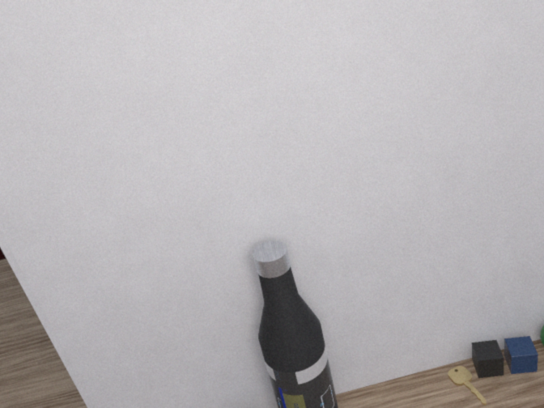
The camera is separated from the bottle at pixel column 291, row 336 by 50.6 cm.
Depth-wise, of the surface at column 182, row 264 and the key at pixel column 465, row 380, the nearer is the surface at column 182, row 264.
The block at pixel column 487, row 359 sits 59.7 cm from the camera.
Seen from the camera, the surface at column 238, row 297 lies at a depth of 54.8 cm.
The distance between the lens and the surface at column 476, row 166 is 51.5 cm.
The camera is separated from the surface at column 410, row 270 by 56.3 cm.
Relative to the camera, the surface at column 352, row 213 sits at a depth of 52.0 cm.
